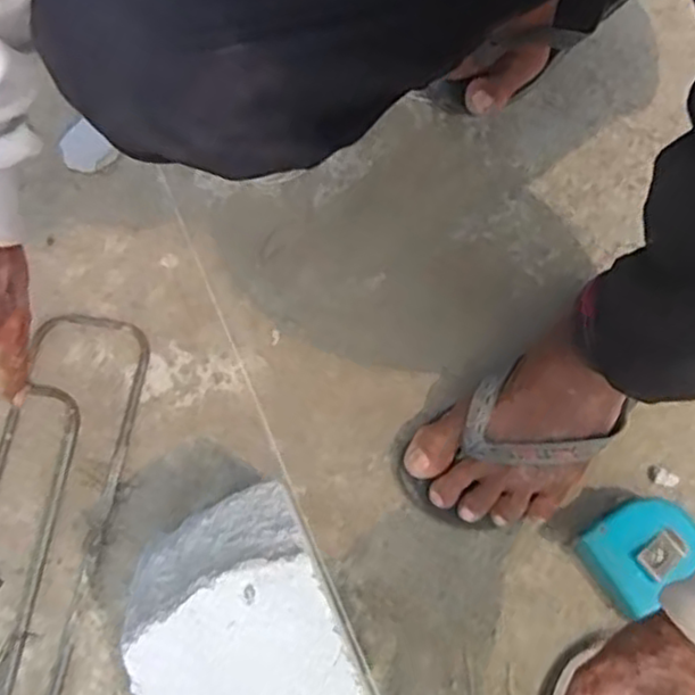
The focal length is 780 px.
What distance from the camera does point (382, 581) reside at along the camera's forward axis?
22.64 inches

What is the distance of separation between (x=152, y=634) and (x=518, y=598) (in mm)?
295

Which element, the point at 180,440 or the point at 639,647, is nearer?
the point at 639,647

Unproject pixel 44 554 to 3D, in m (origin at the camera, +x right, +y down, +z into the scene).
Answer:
(-0.219, 0.149, 0.576)

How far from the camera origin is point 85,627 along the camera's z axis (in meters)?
0.56

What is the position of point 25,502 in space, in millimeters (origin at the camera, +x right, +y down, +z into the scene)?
(-238, 113, 586)

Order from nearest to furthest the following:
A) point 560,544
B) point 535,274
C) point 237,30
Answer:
1. point 237,30
2. point 560,544
3. point 535,274

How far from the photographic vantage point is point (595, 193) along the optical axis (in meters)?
0.67

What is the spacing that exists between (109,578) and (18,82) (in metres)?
0.34

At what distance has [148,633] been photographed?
1.228ft

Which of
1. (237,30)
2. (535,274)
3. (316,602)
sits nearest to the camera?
(237,30)

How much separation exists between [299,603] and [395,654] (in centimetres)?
21.2

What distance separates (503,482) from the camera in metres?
0.56

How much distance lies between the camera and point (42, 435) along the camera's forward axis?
1.959 feet

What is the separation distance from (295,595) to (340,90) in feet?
0.81

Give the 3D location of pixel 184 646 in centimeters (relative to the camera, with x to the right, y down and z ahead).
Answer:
(-7.6, 13.9, 37.2)

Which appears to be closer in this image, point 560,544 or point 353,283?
point 560,544

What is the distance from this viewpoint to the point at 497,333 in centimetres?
62.7

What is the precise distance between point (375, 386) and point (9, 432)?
11.06 inches

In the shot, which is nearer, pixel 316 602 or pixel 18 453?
pixel 316 602

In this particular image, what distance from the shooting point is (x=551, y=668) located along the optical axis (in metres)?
0.56

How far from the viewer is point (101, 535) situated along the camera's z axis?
0.57 meters

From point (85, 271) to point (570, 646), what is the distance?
473 millimetres
